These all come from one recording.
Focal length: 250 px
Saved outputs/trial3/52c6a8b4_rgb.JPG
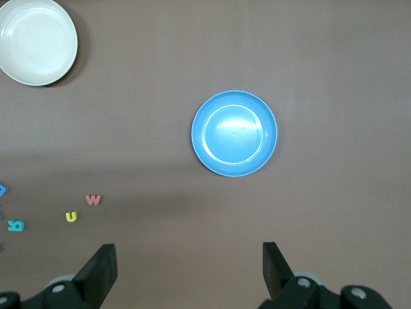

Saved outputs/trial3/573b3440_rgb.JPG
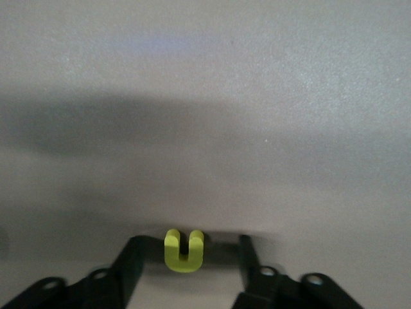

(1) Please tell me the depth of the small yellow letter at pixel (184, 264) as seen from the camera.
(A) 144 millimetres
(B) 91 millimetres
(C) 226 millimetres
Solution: A
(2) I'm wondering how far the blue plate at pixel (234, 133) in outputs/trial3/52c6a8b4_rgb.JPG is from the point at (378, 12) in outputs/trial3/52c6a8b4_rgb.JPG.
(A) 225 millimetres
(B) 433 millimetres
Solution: B
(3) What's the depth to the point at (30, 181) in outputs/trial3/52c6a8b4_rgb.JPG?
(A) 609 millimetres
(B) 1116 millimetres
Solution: A
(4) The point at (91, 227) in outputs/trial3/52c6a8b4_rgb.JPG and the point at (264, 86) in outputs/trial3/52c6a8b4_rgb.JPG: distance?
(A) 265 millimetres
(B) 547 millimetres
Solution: B
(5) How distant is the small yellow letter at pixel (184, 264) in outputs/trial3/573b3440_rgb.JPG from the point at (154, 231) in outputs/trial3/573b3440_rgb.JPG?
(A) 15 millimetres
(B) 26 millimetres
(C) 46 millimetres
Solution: B
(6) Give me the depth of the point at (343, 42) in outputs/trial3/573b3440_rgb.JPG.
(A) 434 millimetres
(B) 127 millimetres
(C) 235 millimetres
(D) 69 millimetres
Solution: B
